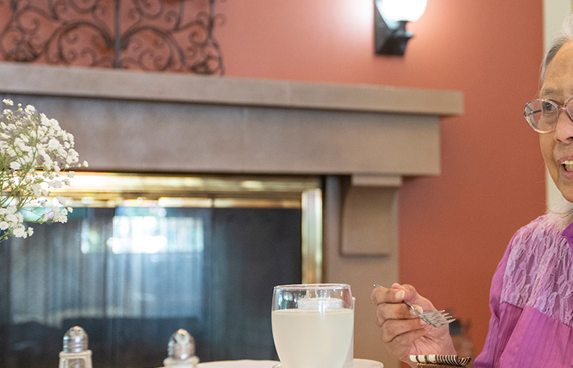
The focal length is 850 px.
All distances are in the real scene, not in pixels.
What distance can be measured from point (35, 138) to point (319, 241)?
6.62 ft

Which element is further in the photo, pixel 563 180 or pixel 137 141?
pixel 137 141

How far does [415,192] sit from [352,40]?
0.58 metres

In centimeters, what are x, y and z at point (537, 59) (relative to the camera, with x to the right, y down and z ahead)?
(96, -47, 318)

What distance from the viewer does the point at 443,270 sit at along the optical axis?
3.03m

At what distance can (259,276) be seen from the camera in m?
2.86

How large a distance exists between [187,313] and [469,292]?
1012 millimetres

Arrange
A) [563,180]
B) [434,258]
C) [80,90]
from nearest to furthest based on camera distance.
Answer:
[563,180]
[80,90]
[434,258]

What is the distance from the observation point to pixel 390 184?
2843 mm

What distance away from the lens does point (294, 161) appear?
2736mm

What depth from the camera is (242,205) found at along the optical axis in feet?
9.28

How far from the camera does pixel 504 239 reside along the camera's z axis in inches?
122

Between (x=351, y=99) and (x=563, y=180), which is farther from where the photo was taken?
(x=351, y=99)

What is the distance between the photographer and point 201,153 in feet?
8.73

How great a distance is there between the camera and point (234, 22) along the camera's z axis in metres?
2.85

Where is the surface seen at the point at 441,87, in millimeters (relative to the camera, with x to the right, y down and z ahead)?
(564, -351, 3065)

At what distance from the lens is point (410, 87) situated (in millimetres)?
2970

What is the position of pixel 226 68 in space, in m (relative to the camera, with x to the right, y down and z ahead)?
(-0.20, -0.38, 2.83)

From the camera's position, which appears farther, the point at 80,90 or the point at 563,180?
the point at 80,90

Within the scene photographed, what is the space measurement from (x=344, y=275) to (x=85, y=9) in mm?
1195

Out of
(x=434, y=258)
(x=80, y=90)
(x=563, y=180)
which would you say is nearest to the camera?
(x=563, y=180)

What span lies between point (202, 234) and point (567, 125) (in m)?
1.67

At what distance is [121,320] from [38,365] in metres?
0.27
